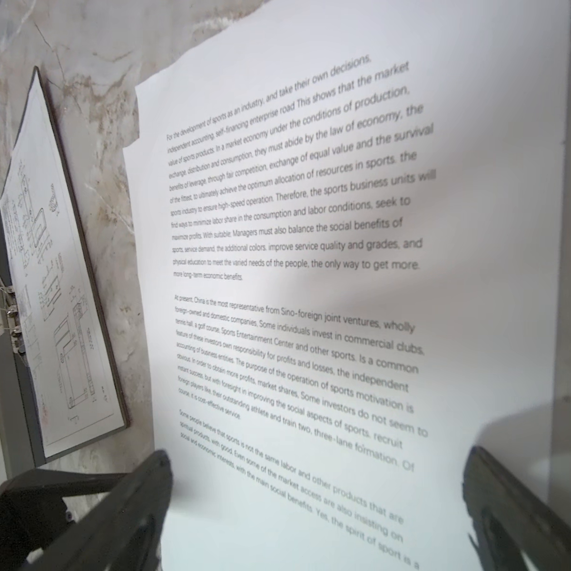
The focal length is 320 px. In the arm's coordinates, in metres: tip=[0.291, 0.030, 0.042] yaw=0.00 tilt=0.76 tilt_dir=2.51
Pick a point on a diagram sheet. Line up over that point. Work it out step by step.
Diagram sheet: at (79, 411)
Going straight down, the gripper lands at: (363, 426)
Offset right in the image ~ -0.282 m
Offset up in the image ~ -0.066 m, after correcting for the viewing angle (in raw pixels, the point is above the landing spot)
Image right, in the arm's axes = (cos(yaw), sin(yaw)) = (cos(0.00), sin(0.00)) = (1.000, 0.000)
Image up, in the arm's axes = (-sin(yaw), cos(yaw)) = (0.000, 1.000)
Move = offset right * image right + offset up * image up = -0.282 * (1.000, 0.000) + (-0.066) * (0.000, 1.000) = (-0.282, -0.066) m
Target = tip + move = (0.291, 0.030) + (-0.282, -0.066) = (0.009, -0.036) m
Length of the move = sqrt((-0.282)**2 + (-0.066)**2) = 0.290 m
Lined up to begin with (within 0.02 m)? 0.290 >= 0.02, so no
